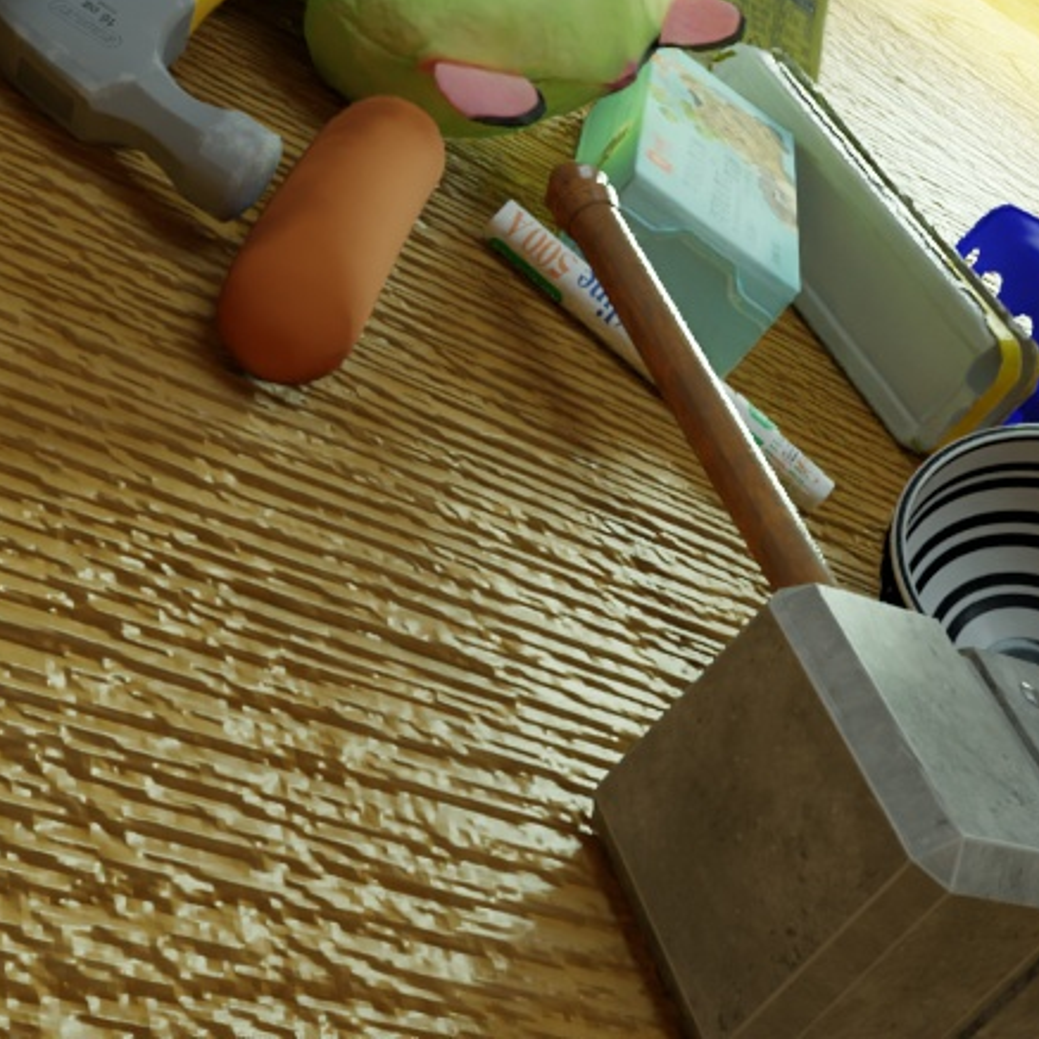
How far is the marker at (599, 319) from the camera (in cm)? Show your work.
Edge pixels: (493, 212), (824, 502)
Physical span parallel to the image plane ≈ 14.9 cm
Span in pixels = √((824 - 493)² + (502 - 212)²) = 440 px
Focal length ≈ 2180 px
Distance from the camera = focal length × physical span / span in pixels = 2180 × 14.9 / 440 = 73.8 cm
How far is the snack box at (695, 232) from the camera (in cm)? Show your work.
Edge pixels: (636, 76), (788, 307)
Physical span parallel to the image plane ≈ 10.5 cm
Span in pixels = √((788 - 636)² + (307 - 76)²) = 277 px
Distance from the camera = focal length × physical span / span in pixels = 2180 × 10.5 / 277 = 82.6 cm
